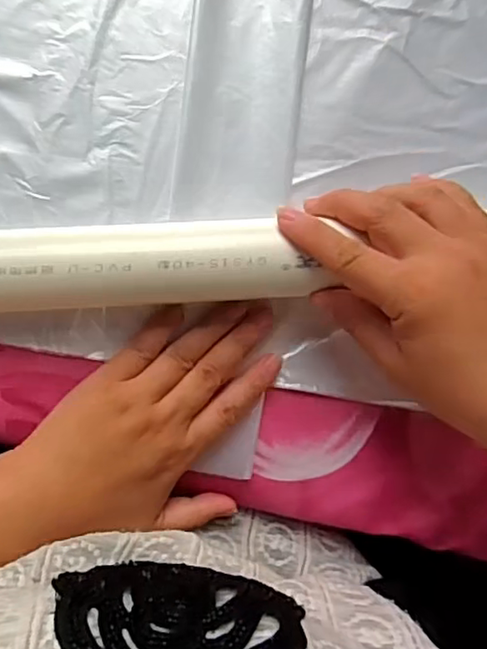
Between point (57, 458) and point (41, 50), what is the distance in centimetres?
20.3

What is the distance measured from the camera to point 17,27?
0.942 ft

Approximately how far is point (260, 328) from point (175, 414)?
0.063m

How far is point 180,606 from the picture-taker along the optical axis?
0.779 ft

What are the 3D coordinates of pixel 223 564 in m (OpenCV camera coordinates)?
(-0.012, 0.126, 0.308)

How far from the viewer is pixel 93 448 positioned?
11.14 inches

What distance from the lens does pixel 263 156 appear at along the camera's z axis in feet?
1.011

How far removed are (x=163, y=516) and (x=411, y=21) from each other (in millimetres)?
292

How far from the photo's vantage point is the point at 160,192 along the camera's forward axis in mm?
304

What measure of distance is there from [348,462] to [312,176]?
0.160 m

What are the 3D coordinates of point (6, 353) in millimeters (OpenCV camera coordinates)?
(-127, 16, 305)

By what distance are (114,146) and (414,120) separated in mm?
158

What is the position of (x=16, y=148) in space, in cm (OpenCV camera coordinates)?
(-11.7, -8.9, 29.2)

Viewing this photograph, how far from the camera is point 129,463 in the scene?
287 mm

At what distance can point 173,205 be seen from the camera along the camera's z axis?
0.998 ft

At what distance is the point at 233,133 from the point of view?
304mm

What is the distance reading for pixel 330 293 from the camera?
286 mm
